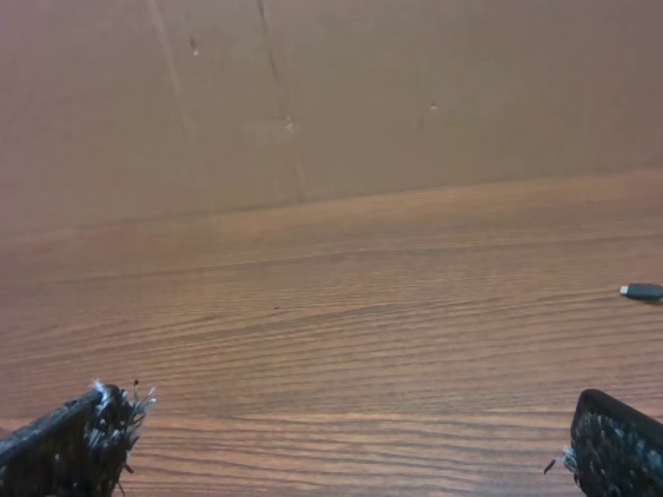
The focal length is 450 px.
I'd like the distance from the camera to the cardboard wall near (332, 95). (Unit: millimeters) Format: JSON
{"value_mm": 576}
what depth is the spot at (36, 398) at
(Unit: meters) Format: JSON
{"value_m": 0.391}
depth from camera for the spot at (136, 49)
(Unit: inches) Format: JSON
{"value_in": 23.1}
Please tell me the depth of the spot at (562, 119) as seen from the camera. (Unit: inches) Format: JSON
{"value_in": 21.2}
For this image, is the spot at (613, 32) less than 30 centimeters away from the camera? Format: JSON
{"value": false}
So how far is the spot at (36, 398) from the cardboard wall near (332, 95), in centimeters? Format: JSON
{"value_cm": 44.8}
